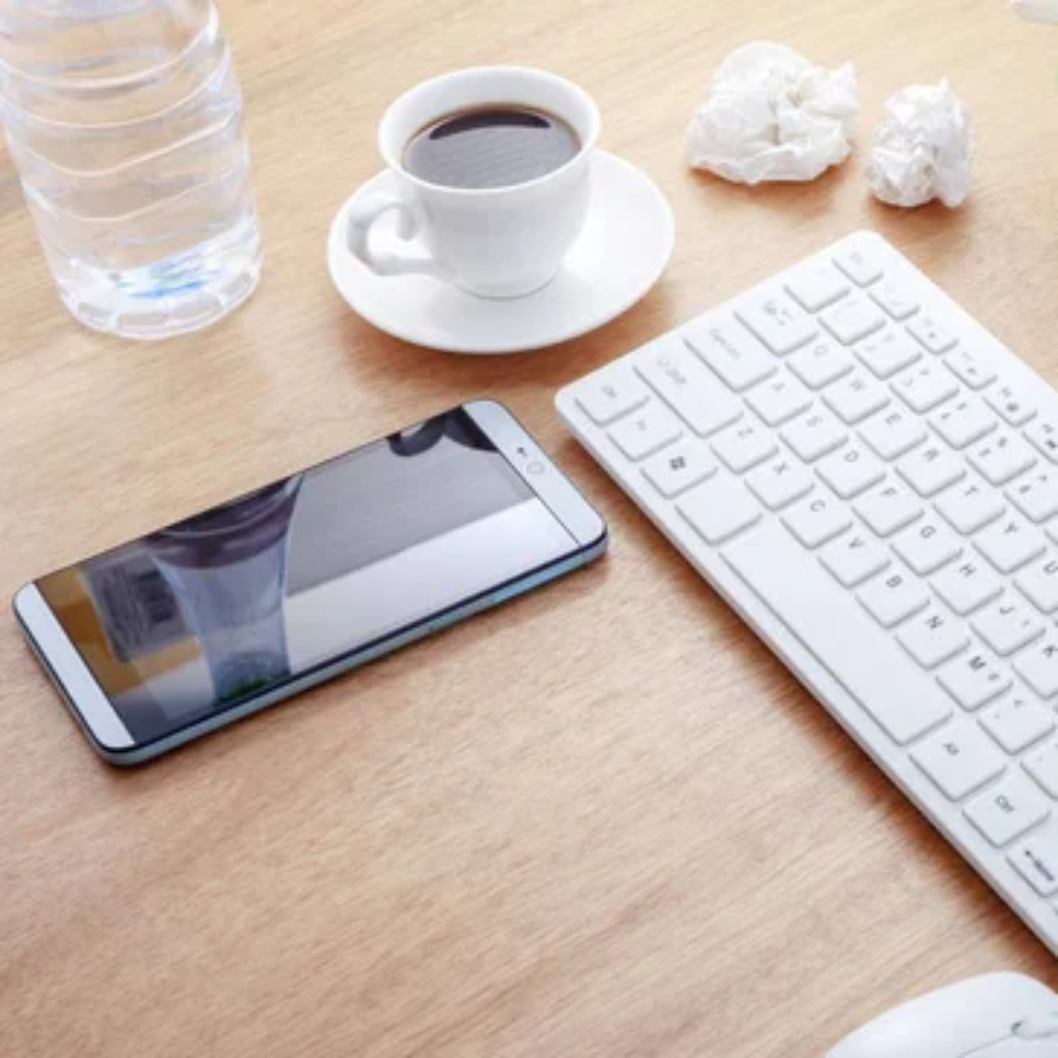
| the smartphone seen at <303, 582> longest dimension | 161 millimetres |
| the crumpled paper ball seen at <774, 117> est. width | 61 millimetres |
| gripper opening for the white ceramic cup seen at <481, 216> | 86 millimetres |
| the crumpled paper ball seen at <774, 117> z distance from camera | 1042 millimetres |
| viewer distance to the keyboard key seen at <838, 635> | 896 millimetres |
